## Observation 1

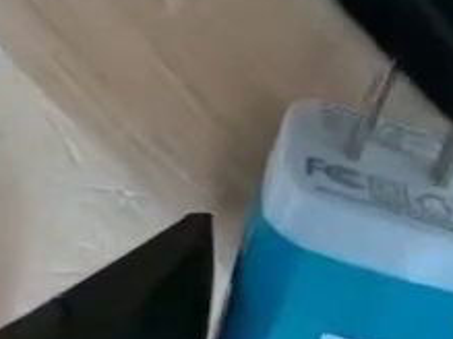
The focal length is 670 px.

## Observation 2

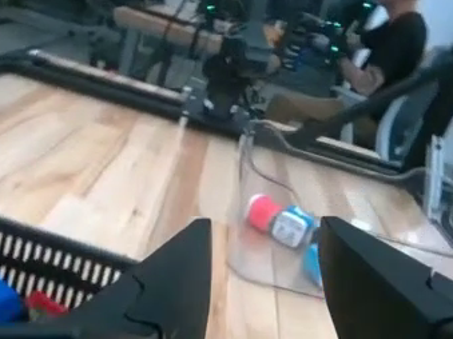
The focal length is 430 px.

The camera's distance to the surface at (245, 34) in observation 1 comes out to 10 cm.
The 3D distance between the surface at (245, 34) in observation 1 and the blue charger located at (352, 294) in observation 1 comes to 4 cm.
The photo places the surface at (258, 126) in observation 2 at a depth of 79 cm.
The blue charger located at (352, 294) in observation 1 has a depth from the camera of 8 cm.
